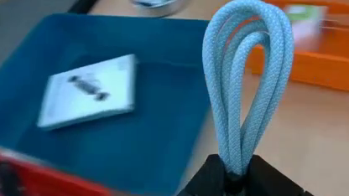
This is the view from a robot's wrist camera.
Measured from the camera, the spot at <14, 13> sits behind the spot at <90, 8> by 76.3 inches.
Measured from the camera, the spot at <133, 119> sits behind the spot at <308, 95> by 2.0 inches.
Measured from the camera, the white card near <89, 92> sits behind the spot at <292, 116> by 3.3 inches.
The vector from the white card near <89, 92> to the spot at <292, 116> has a length of 9.5 inches.
distance from the spot at <90, 8> to the spot at <242, 176> is roughly 18.4 inches
